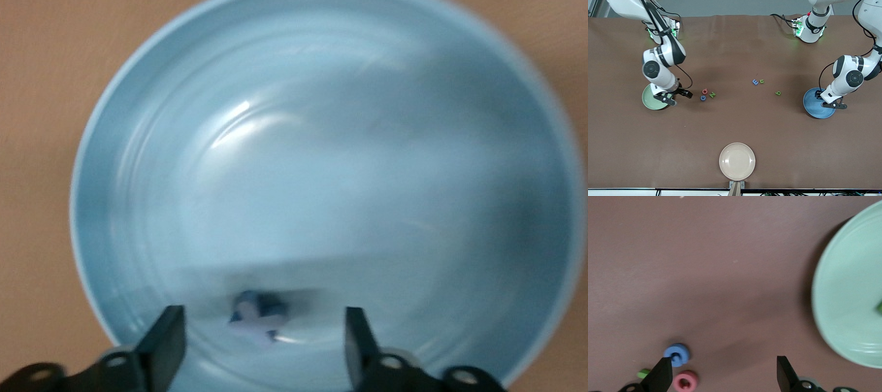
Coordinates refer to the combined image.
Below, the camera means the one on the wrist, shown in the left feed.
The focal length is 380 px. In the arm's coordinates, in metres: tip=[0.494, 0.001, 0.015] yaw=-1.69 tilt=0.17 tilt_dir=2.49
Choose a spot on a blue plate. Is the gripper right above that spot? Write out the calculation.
Blue plate: pixel (149, 152)
Where the gripper would land: (267, 320)
Error right in the image ~ -0.049 m
Error up in the image ~ 0.079 m
Image right, in the arm's axes = (cos(yaw), sin(yaw)) = (cos(-1.69), sin(-1.69)) = (-0.119, -0.993)
Image up, in the arm's axes = (-sin(yaw), cos(yaw)) = (0.993, -0.119)
Move = error right * image right + error up * image up = -0.049 * (-0.119, -0.993) + 0.079 * (0.993, -0.119) = (0.084, 0.039) m
Goal = tip + move = (0.494, 0.001) + (0.084, 0.039) = (0.578, 0.040) m
Length of the move = sqrt(0.084**2 + 0.039**2) = 0.093 m
Lined up (within 0.02 m)? 0.093 >= 0.02, so no
